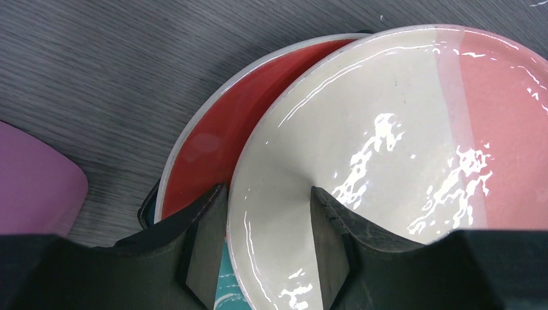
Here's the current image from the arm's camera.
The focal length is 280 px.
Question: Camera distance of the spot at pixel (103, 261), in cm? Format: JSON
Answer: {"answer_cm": 4.3}

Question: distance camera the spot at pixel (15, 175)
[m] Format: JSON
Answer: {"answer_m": 0.132}

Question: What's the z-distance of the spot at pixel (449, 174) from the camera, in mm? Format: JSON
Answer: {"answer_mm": 164}

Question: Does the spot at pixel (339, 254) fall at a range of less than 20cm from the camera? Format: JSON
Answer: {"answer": true}

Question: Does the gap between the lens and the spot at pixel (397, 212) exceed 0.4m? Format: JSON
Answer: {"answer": false}

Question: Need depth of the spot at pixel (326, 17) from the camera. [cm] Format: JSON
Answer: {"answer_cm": 17.3}

